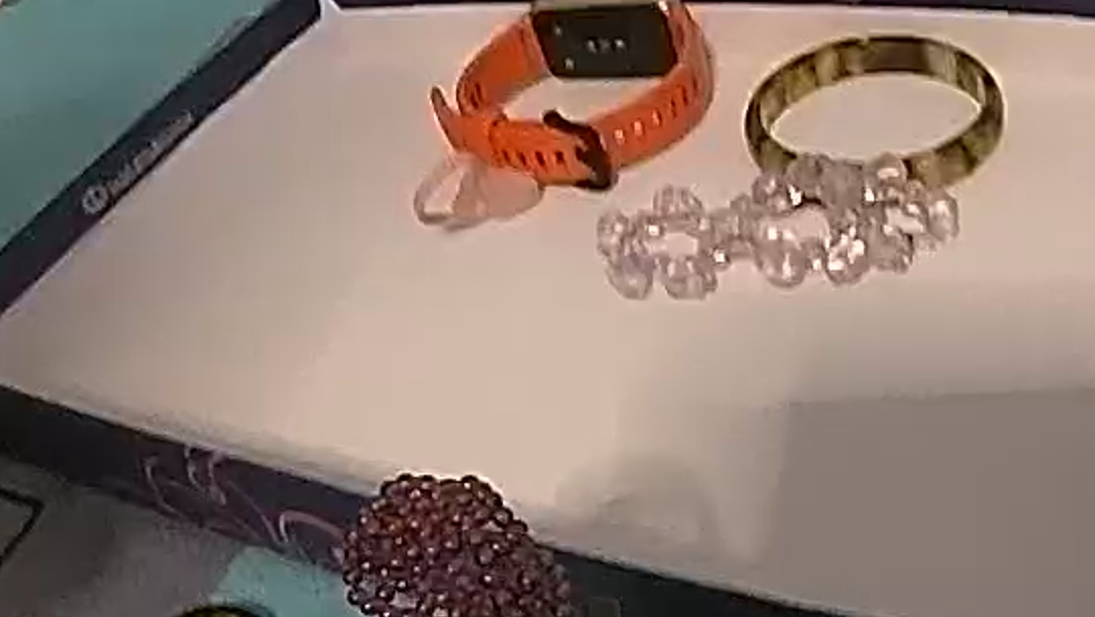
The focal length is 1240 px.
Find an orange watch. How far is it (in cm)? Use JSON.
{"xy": [572, 35], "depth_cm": 33.6}
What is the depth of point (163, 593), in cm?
24.4
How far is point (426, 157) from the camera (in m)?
0.337
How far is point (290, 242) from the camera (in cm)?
32.6
